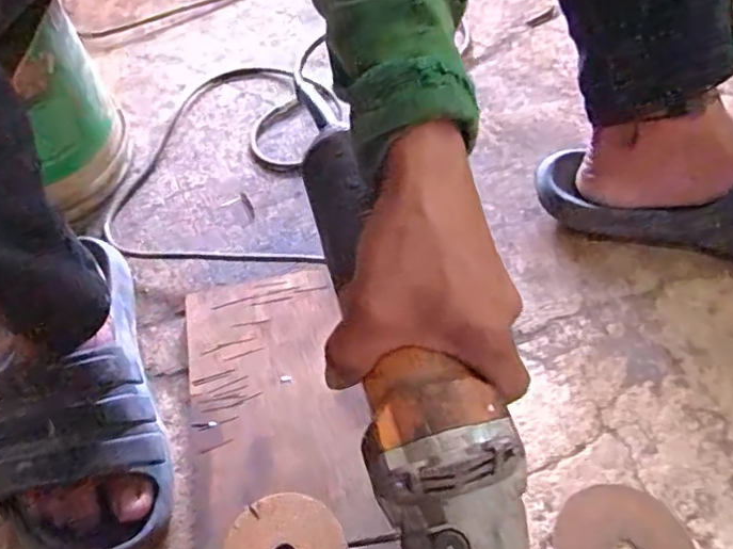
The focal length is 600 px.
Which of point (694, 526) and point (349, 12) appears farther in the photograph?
point (694, 526)

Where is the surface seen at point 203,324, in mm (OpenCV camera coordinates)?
(-133, 41, 480)

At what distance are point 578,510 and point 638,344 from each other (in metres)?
0.14

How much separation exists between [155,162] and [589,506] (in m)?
0.51

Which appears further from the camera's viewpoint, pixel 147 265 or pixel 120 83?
pixel 120 83

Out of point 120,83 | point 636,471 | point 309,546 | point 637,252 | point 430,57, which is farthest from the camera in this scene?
point 120,83

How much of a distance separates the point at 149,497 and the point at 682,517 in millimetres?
354

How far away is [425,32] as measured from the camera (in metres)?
0.28

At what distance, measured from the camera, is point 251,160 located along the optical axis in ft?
2.03

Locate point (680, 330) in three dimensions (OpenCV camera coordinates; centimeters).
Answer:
(24.3, 4.5, 48.7)

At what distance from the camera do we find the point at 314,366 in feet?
1.49

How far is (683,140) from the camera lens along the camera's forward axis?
471 mm

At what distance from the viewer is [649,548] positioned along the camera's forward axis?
394 millimetres

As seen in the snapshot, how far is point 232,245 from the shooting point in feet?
1.81

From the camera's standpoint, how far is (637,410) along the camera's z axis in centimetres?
45.2

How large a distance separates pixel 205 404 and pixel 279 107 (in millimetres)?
369

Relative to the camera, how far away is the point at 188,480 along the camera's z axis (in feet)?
1.38

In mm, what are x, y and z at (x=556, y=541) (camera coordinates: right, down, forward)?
(124, 175, 398)

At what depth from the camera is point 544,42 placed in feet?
2.42

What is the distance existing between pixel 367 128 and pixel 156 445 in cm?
26.7

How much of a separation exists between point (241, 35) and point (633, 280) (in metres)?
0.54

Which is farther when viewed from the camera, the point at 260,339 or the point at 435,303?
the point at 260,339

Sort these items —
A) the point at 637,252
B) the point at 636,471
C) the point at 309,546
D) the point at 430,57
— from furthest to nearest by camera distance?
the point at 637,252
the point at 636,471
the point at 309,546
the point at 430,57
